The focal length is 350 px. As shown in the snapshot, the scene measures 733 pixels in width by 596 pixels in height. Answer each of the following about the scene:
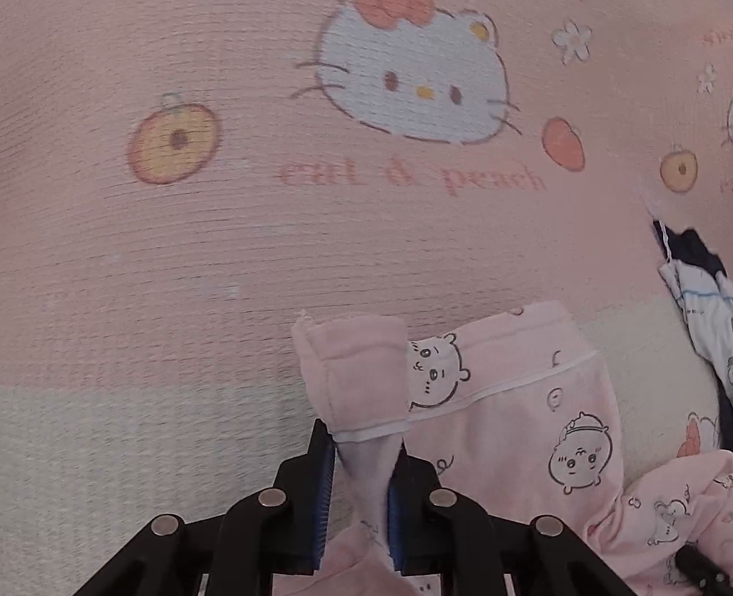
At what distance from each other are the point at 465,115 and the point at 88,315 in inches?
11.54

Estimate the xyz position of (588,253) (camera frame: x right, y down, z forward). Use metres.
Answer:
(0.170, -0.038, 0.231)

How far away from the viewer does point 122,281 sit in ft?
0.52

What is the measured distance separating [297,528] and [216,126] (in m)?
0.22

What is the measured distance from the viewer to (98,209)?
0.16 metres

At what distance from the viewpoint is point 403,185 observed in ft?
0.72

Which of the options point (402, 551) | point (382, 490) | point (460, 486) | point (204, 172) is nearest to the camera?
point (402, 551)

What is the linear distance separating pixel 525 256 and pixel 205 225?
0.648ft

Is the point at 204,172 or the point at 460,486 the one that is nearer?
the point at 460,486

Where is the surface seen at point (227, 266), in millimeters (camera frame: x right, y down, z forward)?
(-73, -18, 176)

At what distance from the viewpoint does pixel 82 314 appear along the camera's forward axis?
0.484 ft

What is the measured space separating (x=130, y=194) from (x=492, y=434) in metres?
0.23

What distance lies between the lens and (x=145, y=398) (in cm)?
14.1

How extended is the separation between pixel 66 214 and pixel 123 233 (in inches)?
1.91

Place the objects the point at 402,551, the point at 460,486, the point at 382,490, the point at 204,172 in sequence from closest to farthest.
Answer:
1. the point at 402,551
2. the point at 382,490
3. the point at 460,486
4. the point at 204,172

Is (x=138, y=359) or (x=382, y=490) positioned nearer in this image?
(x=382, y=490)

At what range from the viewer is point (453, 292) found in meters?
0.20

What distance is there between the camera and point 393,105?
229 mm

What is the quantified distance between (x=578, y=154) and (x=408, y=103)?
176 mm

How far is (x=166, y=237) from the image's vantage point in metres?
0.17

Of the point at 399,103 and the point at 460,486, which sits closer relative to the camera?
the point at 460,486

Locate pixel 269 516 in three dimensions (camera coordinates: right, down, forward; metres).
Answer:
(-0.021, 0.047, 0.063)

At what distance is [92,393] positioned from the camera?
13.5 cm
